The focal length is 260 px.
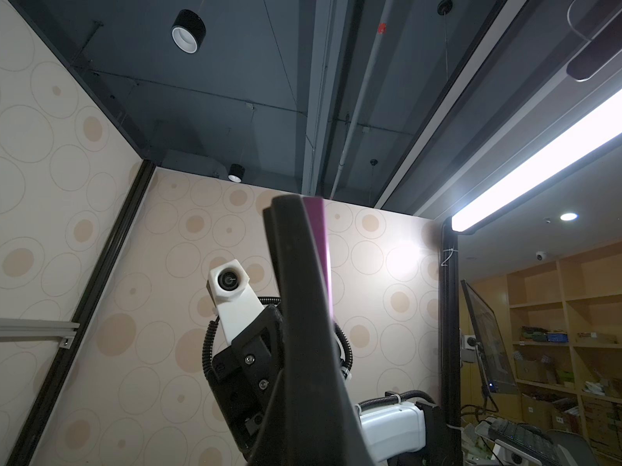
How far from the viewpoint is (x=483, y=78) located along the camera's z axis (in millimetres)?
2217

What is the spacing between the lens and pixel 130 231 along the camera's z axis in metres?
0.82

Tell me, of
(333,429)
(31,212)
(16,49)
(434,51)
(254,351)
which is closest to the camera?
(333,429)

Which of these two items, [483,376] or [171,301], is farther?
[171,301]

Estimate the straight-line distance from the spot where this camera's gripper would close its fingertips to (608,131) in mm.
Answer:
602

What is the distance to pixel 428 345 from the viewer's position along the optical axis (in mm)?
760

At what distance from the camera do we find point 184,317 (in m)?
0.74

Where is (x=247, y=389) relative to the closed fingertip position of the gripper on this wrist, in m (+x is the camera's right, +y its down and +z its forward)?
(-0.050, 0.068, 0.118)

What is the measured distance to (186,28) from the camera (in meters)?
1.55

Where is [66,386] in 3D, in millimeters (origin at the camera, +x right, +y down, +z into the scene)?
(-633, 372, 668)

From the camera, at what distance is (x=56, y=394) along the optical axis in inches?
25.60

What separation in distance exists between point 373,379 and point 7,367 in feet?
2.80

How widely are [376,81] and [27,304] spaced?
9.421 feet

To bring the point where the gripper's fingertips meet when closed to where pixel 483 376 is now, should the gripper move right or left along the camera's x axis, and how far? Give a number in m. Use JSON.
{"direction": "right", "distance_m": 0.354}

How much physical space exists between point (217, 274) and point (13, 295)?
617mm

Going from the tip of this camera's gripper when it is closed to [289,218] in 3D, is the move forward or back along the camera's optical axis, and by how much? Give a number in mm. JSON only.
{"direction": "back", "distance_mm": 21}

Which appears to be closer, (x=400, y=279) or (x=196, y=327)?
(x=196, y=327)

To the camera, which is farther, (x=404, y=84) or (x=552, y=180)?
(x=404, y=84)

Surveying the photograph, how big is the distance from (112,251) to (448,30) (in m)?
2.71

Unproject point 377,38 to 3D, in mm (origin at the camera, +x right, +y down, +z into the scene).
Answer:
(416, -1145, 1649)

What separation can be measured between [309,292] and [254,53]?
3.06m

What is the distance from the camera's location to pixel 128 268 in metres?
0.78

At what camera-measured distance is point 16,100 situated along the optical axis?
49.4 cm

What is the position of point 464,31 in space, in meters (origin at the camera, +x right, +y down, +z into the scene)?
(1.237, -1.524, 2.120)

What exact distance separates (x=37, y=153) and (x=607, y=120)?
1052 mm

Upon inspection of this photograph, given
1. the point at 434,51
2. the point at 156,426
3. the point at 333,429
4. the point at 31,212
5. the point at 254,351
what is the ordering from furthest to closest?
the point at 434,51 → the point at 156,426 → the point at 31,212 → the point at 254,351 → the point at 333,429

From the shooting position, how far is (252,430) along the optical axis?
0.20 metres
